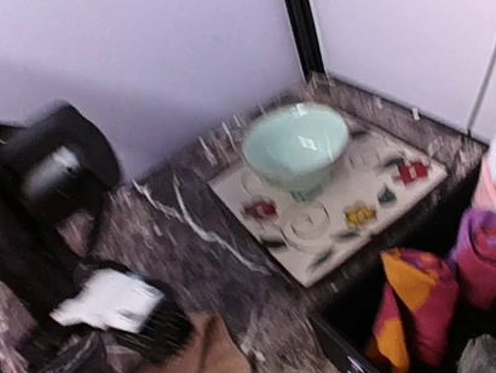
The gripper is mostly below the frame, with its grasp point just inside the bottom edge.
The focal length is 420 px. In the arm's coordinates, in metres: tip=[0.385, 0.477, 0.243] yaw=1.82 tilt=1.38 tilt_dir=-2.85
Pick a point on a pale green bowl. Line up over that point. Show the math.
Pale green bowl: pixel (293, 148)
Where the gripper would land: below the picture
Gap right in the picture ≈ -0.036 m
Gap up in the picture ≈ 0.346 m
Picture right, in the arm's axes = (cos(yaw), sin(yaw)) = (cos(1.82), sin(1.82)) = (-0.247, 0.969)
Picture up, in the arm's axes = (-sin(yaw), cos(yaw)) = (-0.969, -0.247)
Move = gap right · picture right + gap up · picture up = -0.036 · (-0.247, 0.969) + 0.346 · (-0.969, -0.247) = (-0.326, -0.120) m
Target = tip + move = (0.385, 0.477) + (-0.326, -0.120) = (0.059, 0.357) m
Distance to move = √((-0.326)² + (-0.120)²) = 0.347 m
Lined up already (within 0.02 m)? 0.347 ≥ 0.02, so no
